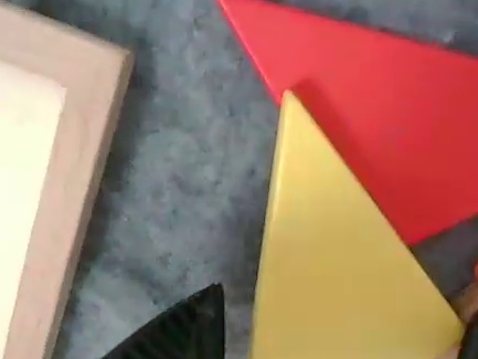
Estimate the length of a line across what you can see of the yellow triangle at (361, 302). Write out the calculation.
Physical span ≈ 4.7 cm
Edges: (257, 288), (455, 316)
Span in the image = √((455 - 257)² + (316 - 288)²) = 200 px
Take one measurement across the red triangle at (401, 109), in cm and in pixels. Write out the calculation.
Physical span ≈ 3.4 cm
Edges: (377, 201), (419, 43)
Span in the image = √((419 - 377)² + (201 - 43)²) = 163 px
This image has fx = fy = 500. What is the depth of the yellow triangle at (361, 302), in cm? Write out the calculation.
Depth = focal length · physical span / span in the image = 500 · 4.7 / 200 = 11.8 cm
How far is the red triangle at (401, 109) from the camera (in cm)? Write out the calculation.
Depth = focal length · physical span / span in the image = 500 · 3.4 / 163 = 10.4 cm
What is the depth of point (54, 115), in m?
0.110
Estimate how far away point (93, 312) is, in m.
0.130
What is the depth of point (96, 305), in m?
0.129
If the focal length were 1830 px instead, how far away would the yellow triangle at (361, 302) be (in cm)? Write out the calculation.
Depth = focal length · physical span / span in the image = 1830 · 4.7 / 200 = 43.0 cm
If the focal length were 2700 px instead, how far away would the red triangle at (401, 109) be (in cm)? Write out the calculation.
Depth = focal length · physical span / span in the image = 2700 · 3.4 / 163 = 56.3 cm
